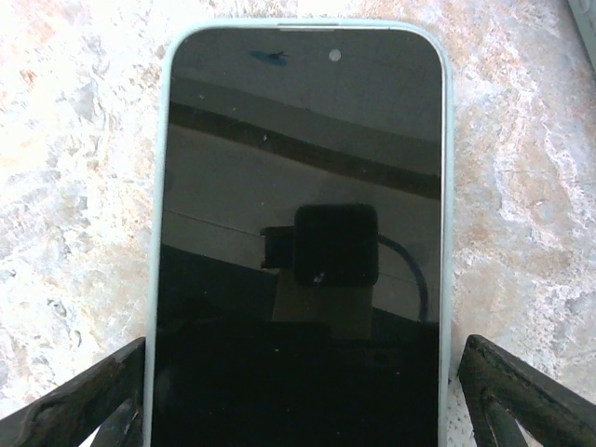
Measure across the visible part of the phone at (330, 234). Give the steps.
Physical span ≈ 7.4 cm
Edges: (154, 232), (450, 236)
Apparent span = √((450 − 154)² + (236 − 232)²) = 296 px
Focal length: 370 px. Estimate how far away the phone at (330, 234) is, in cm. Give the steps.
Distance from the camera = focal length × physical span / apparent span = 370 × 7.4 / 296 = 9.2 cm
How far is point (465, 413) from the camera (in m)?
0.096
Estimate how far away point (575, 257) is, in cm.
9.9
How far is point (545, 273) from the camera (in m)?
0.099
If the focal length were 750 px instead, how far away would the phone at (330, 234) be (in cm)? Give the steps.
Distance from the camera = focal length × physical span / apparent span = 750 × 7.4 / 296 = 18.8 cm
